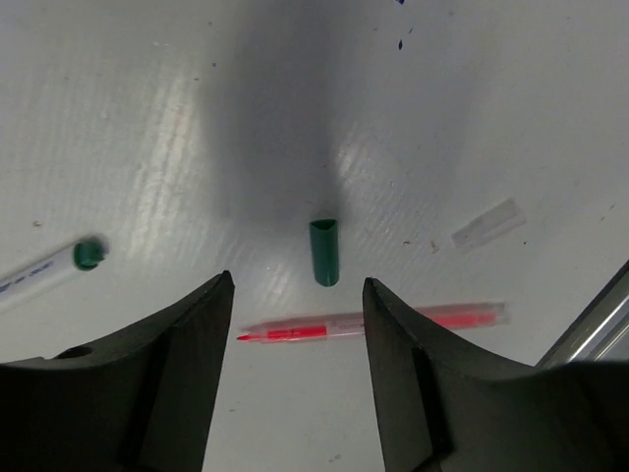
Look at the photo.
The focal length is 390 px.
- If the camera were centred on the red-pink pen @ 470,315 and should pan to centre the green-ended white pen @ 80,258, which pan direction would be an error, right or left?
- right
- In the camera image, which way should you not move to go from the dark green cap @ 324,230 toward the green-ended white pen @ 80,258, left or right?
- right
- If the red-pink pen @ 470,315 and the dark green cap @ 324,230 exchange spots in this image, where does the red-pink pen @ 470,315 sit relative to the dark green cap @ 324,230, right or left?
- left
